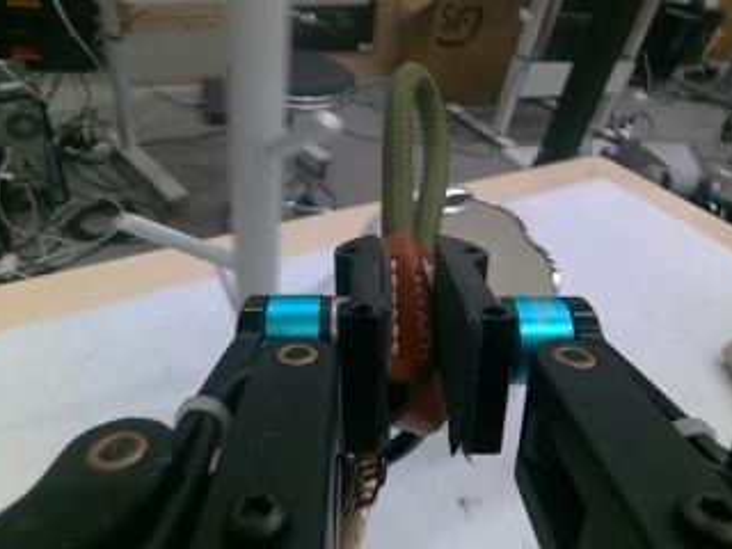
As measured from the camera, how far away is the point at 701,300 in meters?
0.48

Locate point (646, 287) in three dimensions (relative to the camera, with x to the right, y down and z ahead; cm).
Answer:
(27.6, 1.2, 48.8)

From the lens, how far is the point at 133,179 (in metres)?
1.65

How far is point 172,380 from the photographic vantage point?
0.32m

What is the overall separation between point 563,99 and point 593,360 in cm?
158.7

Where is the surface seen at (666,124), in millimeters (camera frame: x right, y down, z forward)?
(1724, -860, 2835)

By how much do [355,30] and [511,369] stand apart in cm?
284.4

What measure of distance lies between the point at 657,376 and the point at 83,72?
2664 millimetres

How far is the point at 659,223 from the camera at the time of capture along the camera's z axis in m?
0.60

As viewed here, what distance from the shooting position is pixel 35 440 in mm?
278

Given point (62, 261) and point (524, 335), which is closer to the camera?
point (524, 335)

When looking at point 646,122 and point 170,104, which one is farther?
point 646,122

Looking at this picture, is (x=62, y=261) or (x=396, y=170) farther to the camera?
(x=62, y=261)

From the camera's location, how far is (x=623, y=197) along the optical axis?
0.64 meters

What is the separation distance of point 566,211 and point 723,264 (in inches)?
7.00

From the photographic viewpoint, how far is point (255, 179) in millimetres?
190

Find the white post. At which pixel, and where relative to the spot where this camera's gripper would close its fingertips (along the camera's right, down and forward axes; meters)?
(257, 149), offset (-0.049, -0.053, 0.068)

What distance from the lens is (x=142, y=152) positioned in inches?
66.91
